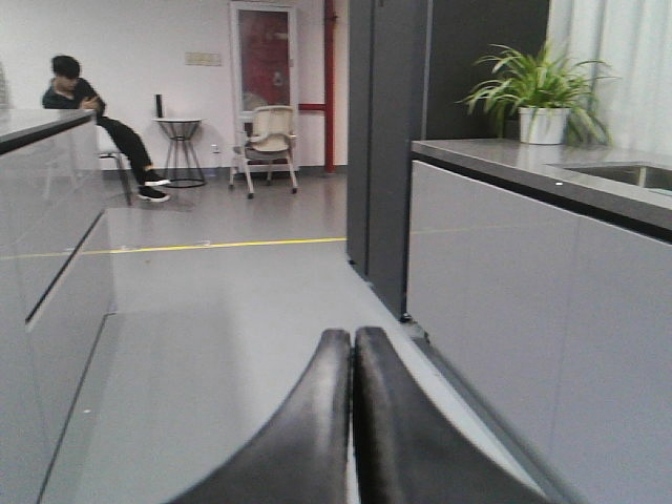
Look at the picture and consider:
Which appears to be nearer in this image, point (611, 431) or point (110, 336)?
point (611, 431)

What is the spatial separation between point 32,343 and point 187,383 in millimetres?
626

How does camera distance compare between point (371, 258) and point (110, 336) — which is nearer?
point (110, 336)

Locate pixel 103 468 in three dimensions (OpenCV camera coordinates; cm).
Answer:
(-60.1, 65.0, 143.3)

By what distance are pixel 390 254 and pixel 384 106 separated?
68.6cm

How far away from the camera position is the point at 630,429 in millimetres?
1012

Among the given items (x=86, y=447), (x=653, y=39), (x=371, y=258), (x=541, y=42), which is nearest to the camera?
(x=86, y=447)

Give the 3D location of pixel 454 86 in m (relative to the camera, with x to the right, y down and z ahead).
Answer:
(0.534, -0.592, 2.146)

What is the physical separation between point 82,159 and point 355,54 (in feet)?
4.89

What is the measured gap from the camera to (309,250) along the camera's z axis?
340.2cm

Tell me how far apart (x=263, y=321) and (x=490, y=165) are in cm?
115.4

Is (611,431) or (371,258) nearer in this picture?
(611,431)

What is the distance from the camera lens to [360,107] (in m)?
2.72

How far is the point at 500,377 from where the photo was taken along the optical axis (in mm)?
1476

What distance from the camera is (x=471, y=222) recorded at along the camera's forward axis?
65.62 inches

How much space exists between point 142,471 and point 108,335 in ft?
2.50

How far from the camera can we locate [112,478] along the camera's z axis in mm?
1397

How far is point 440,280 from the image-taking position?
1.91 m

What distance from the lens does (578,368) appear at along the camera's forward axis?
1.15 m

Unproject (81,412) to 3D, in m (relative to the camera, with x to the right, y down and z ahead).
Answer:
(-0.777, 0.582, 1.683)

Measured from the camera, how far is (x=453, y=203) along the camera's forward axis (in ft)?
5.84

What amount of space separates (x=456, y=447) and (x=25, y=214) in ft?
4.19

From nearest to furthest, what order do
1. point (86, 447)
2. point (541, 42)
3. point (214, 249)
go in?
1. point (86, 447)
2. point (541, 42)
3. point (214, 249)
